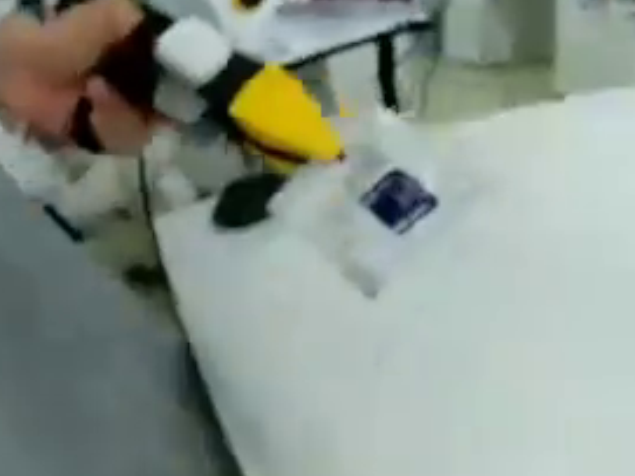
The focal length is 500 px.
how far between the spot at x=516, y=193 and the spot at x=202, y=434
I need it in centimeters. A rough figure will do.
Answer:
35 centimeters
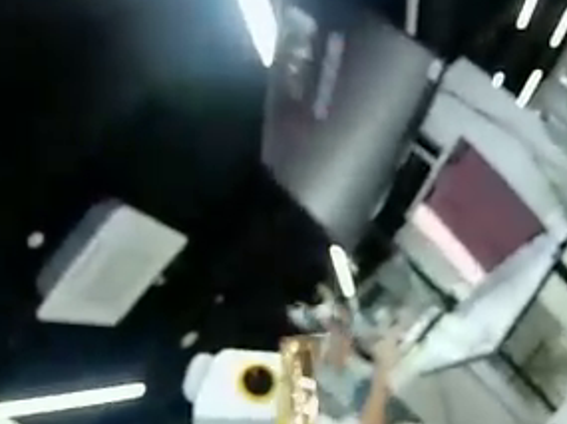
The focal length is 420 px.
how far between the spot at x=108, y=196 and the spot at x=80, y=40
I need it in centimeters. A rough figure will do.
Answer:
106 centimeters
